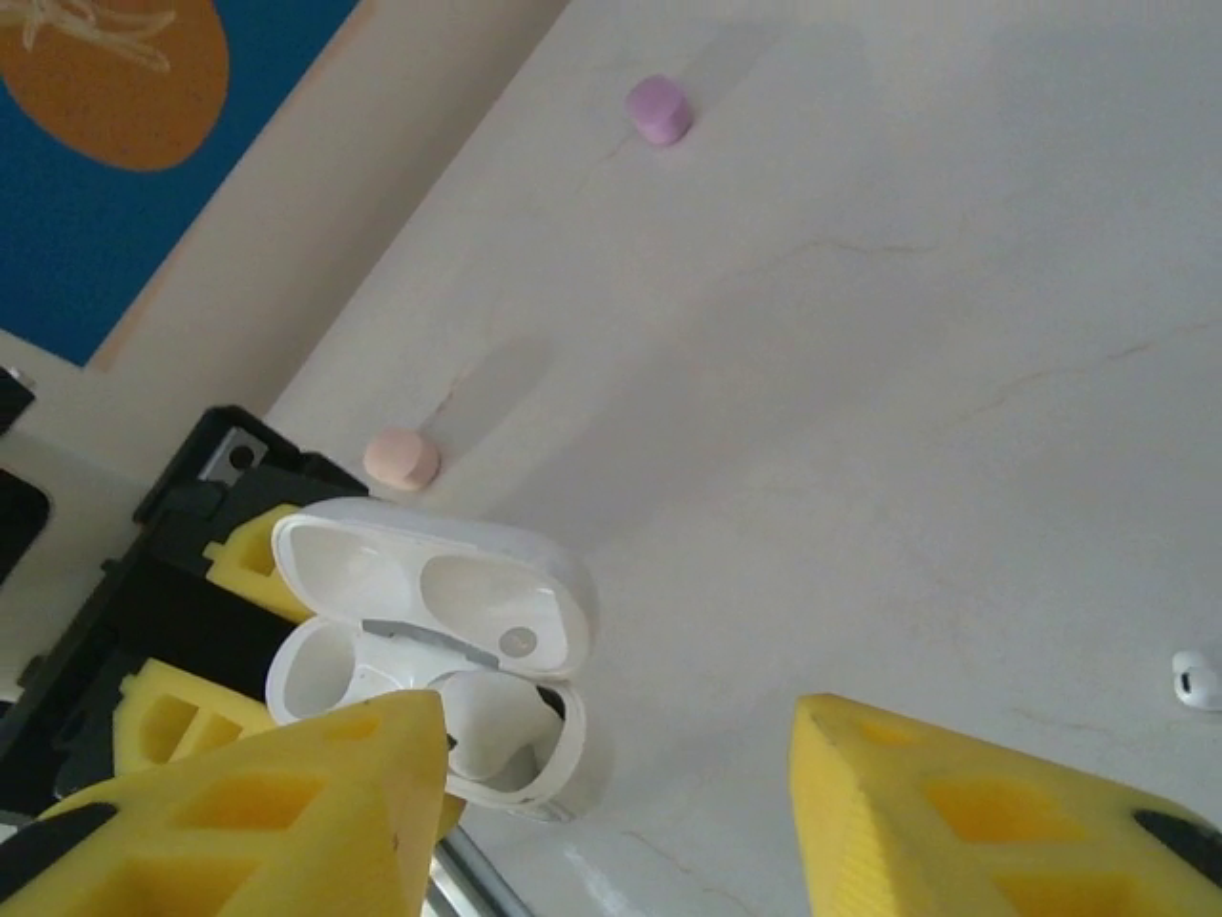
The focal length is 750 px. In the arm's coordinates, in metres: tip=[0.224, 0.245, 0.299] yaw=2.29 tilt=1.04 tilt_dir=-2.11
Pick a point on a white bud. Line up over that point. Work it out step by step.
White bud: at (1198, 679)
Going straight down, the gripper lands at: (924, 824)
Error right in the image ≈ 0.111 m
Error up in the image ≈ 0.050 m
Image right, in the arm's axes = (cos(yaw), sin(yaw)) = (cos(2.29), sin(2.29)) = (-0.659, 0.752)
Image up, in the arm's axes = (-sin(yaw), cos(yaw)) = (-0.752, -0.659)
Move = error right · image right + error up · image up = 0.111 · (-0.659, 0.752) + 0.050 · (-0.752, -0.659) = (-0.111, 0.051) m
Goal = tip + move = (0.224, 0.245) + (-0.111, 0.051) = (0.113, 0.296) m
Length of the move = √((-0.111)² + 0.051²) = 0.122 m
Lined up to begin with (within 0.02 m)? 0.122 ≥ 0.02, so no
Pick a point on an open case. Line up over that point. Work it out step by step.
Open case: at (430, 660)
Going straight down, the gripper lands at: (924, 824)
Error right in the image ≈ -0.037 m
Error up in the image ≈ 0.014 m
Image right, in the arm's axes = (cos(yaw), sin(yaw)) = (cos(2.29), sin(2.29)) = (-0.659, 0.752)
Image up, in the arm's axes = (-sin(yaw), cos(yaw)) = (-0.752, -0.659)
Move = error right · image right + error up · image up = -0.037 · (-0.659, 0.752) + 0.014 · (-0.752, -0.659) = (0.014, -0.037) m
Goal = tip + move = (0.224, 0.245) + (0.014, -0.037) = (0.238, 0.208) m
Length of the move = √(0.014² + (-0.037)²) = 0.040 m
Lined up to begin with (within 0.02 m)? 0.040 ≥ 0.02, so no
